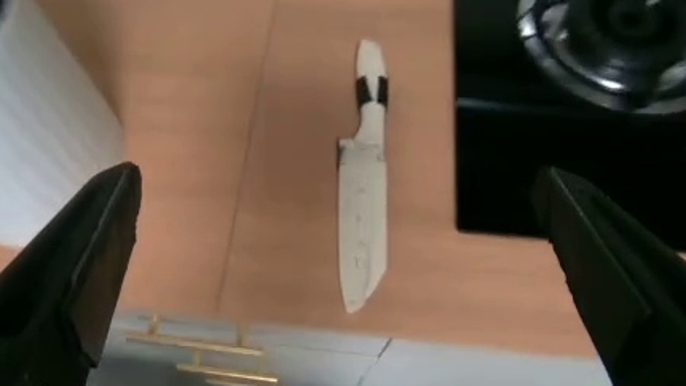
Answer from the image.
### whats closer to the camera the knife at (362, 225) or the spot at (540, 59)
the knife at (362, 225)

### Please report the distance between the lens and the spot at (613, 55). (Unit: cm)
53.6 centimetres

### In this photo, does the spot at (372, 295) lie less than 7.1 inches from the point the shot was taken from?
no

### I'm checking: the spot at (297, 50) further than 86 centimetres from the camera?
no

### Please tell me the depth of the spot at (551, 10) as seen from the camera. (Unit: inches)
22.4 inches

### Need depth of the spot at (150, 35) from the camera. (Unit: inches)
21.2 inches

